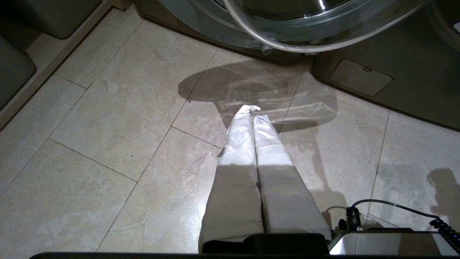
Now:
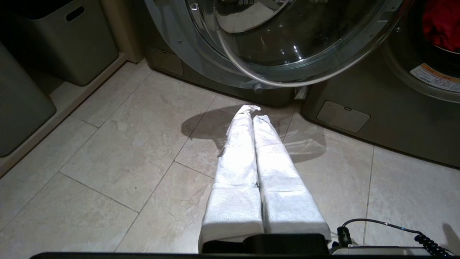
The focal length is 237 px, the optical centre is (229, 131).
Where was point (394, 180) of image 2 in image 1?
[407, 148]
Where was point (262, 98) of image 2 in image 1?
[270, 56]
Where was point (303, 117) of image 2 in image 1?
[314, 76]
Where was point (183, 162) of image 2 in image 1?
[181, 128]
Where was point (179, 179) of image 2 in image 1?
[177, 146]
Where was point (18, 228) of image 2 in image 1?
[14, 197]
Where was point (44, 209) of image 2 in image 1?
[39, 177]
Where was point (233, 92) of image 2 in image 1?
[236, 47]
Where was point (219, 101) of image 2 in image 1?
[219, 57]
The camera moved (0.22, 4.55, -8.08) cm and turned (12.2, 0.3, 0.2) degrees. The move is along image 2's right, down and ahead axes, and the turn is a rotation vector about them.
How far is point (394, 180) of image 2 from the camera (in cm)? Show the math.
Match in image 1: (407, 148)
Lens distortion: small
Without the rotation = (407, 148) rotated by (-12.2, -0.3, -0.2) degrees = (412, 199)
Parallax in y = 199 - 180 = 19 px
Pixels from centre = 199 - 131 = 68 px
Depth = (focal length · move down - pixels from centre · move ahead) / parallax = (237 · 4.55 - 68 · (-8.08)) / 19 = (1078.35 - (-549.44)) / 19 = 1627.79 / 19 = 85.7 cm
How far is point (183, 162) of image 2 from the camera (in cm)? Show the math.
Match in image 1: (181, 128)
Lens distortion: small
Without the rotation = (181, 128) rotated by (-12.2, -0.3, -0.2) degrees = (179, 179)
Parallax in y = 179 - 162 = 17 px
Pixels from centre = 179 - 131 = 48 px
Depth = (focal length · move down - pixels from centre · move ahead) / parallax = (237 · 4.55 - 48 · (-8.08)) / 17 = (1078.35 - (-387.84)) / 17 = 1466.19 / 17 = 86.2 cm
